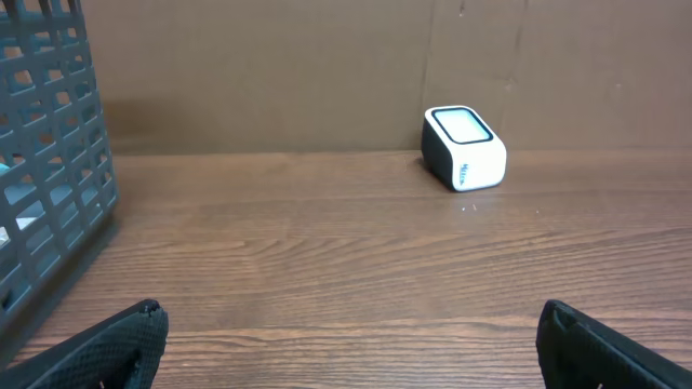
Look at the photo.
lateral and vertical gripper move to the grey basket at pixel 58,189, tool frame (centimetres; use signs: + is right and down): -24.8, 5.5
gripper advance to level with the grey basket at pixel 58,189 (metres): 0.200
